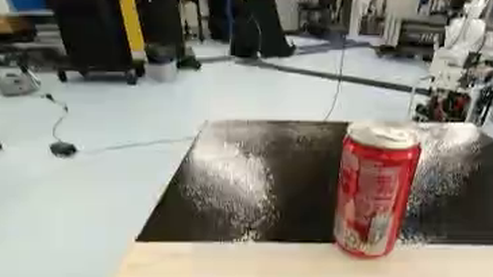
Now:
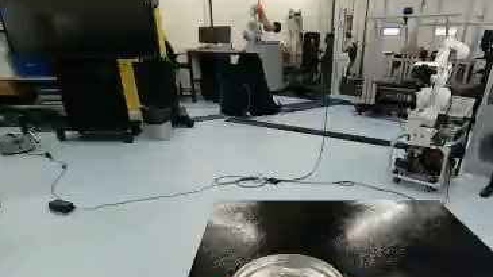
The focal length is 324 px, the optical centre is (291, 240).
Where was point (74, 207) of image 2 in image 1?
[77, 150]
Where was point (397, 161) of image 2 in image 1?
[418, 107]
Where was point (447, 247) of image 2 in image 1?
[488, 174]
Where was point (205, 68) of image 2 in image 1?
[213, 3]
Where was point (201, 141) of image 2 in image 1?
[209, 83]
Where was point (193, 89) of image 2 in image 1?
[200, 28]
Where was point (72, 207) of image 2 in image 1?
[74, 150]
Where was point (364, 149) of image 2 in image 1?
[382, 95]
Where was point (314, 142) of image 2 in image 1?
[328, 87]
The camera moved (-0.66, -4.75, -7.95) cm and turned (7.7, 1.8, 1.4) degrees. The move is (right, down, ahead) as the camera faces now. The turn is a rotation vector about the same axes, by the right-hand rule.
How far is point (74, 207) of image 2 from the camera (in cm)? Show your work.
Same point in image 1: (77, 150)
Lens distortion: small
Corrected for the turn = (77, 150) rotated by (-7.7, -1.8, -1.4) degrees = (66, 199)
Shift in x = 66 - 74 = -8 px, too small to triangulate
Depth by eye: about 234.6 cm
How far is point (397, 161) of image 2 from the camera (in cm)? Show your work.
Same point in image 1: (418, 107)
Lens distortion: small
Corrected for the turn = (418, 107) rotated by (-7.7, -1.8, -1.4) degrees = (399, 154)
Shift in y = 154 - 161 = -7 px, too small to triangulate
Depth by eye: about 309.0 cm
